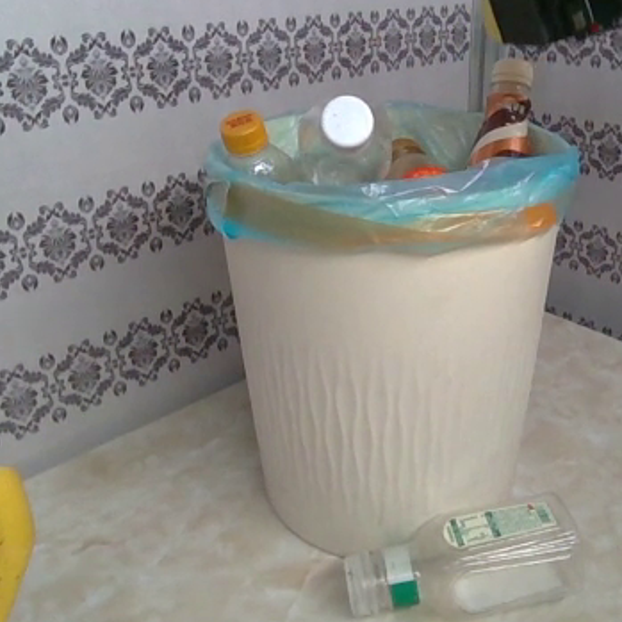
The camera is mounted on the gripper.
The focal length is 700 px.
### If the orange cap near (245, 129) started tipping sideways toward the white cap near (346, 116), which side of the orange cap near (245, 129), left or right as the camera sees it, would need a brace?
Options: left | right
right

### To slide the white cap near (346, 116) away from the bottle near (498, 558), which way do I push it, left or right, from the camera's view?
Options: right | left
left

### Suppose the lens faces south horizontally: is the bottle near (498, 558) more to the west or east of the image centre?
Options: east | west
west

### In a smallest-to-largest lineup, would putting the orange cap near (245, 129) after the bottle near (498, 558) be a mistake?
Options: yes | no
yes

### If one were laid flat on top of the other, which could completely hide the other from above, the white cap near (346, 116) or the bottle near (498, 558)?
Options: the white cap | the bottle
the bottle

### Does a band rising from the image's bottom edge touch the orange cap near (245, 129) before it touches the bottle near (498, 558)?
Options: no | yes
no

